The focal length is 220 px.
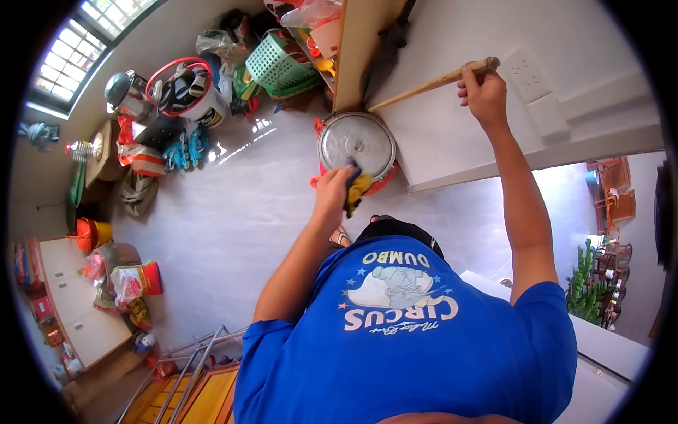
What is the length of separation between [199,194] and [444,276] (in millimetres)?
1661

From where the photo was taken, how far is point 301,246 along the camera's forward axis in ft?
1.283

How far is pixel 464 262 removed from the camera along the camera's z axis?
1500 millimetres

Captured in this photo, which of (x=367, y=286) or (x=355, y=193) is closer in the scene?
(x=367, y=286)

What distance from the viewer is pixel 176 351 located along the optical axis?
1141mm

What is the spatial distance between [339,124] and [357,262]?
96.4cm

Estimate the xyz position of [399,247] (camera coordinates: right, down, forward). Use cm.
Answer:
(11.1, 6.0, 40.3)

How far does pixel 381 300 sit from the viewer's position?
29.0 cm

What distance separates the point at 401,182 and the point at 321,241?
113.9 cm

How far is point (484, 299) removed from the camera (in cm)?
22.8

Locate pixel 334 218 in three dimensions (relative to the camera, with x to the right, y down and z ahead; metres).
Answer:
(-0.013, 0.006, 0.408)

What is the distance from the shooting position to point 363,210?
4.660 ft

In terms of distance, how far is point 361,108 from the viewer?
125.7 centimetres

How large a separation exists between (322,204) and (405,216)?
1.123 metres

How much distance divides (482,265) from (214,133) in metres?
2.341

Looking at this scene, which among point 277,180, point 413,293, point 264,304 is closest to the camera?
point 413,293

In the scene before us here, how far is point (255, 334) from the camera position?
0.994 feet

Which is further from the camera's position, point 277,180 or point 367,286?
point 277,180

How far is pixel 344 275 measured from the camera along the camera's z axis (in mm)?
361

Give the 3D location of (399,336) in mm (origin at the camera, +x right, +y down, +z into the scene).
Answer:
(63, 132, 205)

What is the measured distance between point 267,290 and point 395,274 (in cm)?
23.7

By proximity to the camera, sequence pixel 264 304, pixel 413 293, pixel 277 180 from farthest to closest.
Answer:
pixel 277 180 > pixel 264 304 > pixel 413 293
